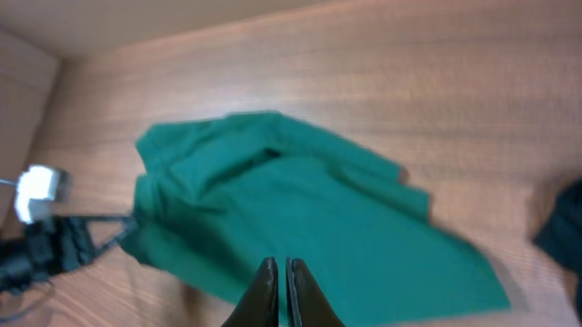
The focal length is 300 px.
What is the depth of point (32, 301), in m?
0.626
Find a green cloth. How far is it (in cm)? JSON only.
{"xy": [259, 189], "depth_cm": 42.9}
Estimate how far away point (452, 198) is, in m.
0.335
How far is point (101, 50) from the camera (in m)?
0.769
